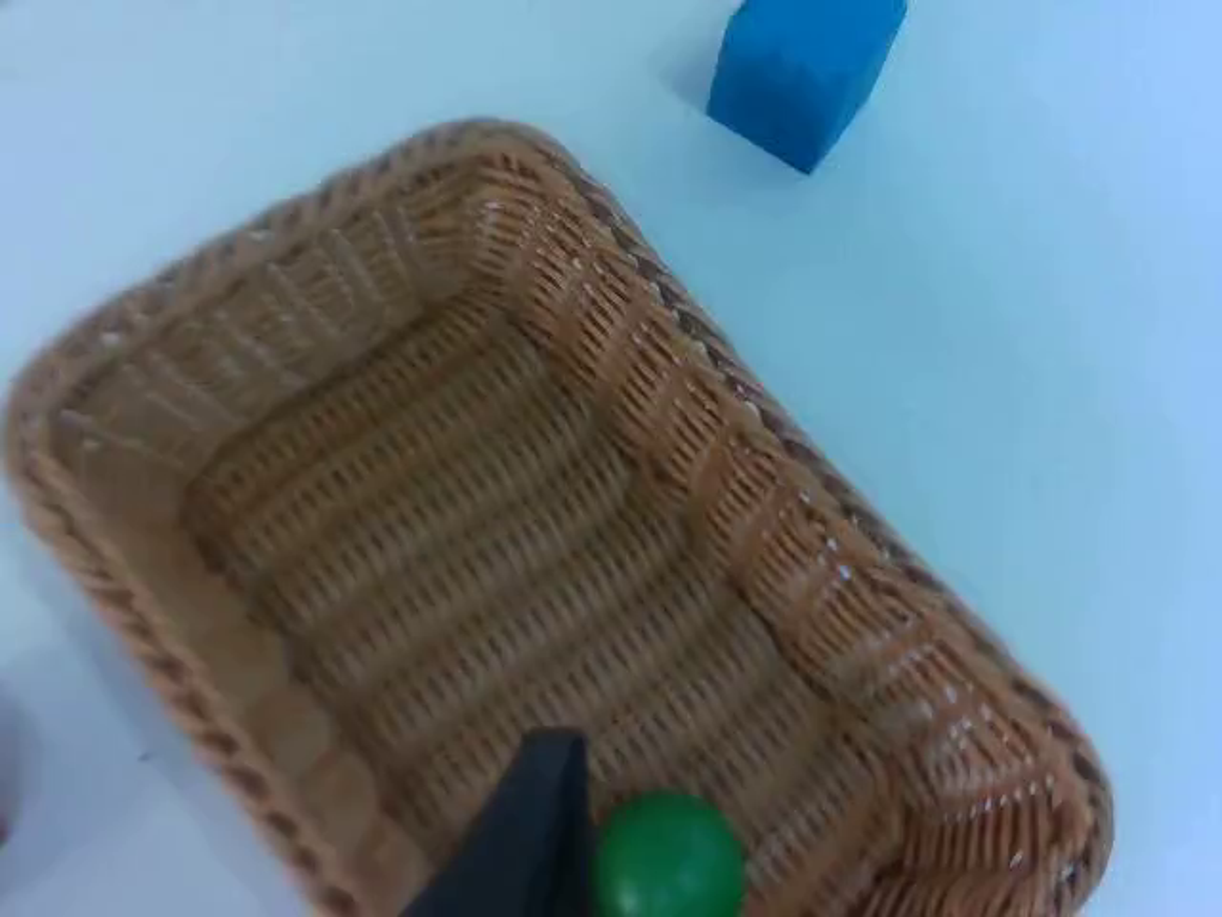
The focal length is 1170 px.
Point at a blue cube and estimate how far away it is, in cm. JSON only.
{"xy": [799, 62], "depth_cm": 41.9}
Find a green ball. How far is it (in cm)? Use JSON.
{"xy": [669, 860], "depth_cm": 31.0}
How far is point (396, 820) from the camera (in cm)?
34.0
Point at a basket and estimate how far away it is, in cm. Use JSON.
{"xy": [413, 478], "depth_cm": 38.7}
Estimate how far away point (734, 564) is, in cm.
38.0
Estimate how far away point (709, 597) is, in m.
0.383
